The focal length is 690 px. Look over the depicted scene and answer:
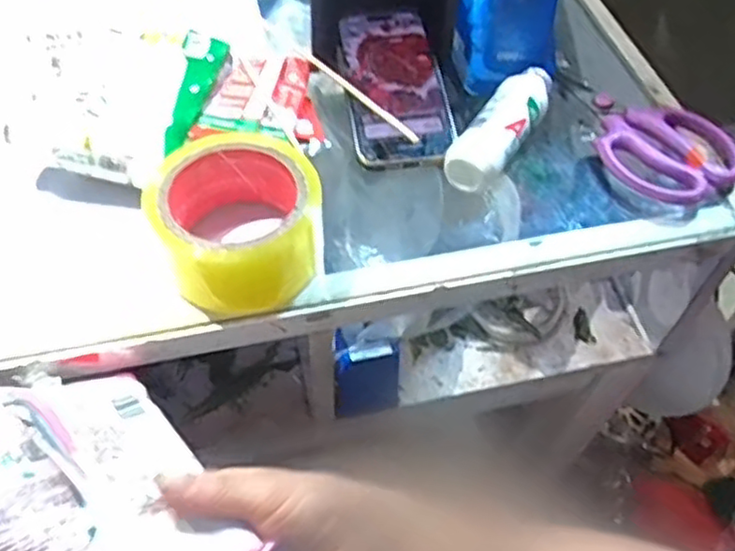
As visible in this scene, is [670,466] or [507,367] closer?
[507,367]

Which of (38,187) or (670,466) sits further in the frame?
(670,466)

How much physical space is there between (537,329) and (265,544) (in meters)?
0.34

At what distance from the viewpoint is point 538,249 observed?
0.45 m

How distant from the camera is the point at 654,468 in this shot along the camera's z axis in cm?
114.9

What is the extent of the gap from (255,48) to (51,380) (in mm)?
300

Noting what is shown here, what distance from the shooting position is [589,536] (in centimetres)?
36.4

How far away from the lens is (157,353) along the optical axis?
41.5 cm

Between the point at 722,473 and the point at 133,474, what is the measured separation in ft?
3.71

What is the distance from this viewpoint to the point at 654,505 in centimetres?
108.5

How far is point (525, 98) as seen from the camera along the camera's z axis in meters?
0.48

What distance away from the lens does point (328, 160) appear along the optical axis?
1.646 feet

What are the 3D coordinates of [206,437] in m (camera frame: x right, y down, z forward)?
(-0.129, 0.129, 0.553)

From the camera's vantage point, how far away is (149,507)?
302mm

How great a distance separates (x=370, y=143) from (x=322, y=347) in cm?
14.7

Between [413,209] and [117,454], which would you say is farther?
[413,209]

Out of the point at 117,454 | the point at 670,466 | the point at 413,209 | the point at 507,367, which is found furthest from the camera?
the point at 670,466

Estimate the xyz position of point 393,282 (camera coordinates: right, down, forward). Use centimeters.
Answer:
(1.7, 0.5, 43.9)

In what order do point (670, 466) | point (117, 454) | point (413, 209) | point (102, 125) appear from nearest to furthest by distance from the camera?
point (117, 454) < point (102, 125) < point (413, 209) < point (670, 466)

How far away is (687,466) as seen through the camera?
1.18 meters

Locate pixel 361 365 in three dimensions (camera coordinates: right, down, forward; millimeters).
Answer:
(-4, 65, 498)

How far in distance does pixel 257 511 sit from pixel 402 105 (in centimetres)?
30.8

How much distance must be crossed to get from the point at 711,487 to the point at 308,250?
1.00 meters
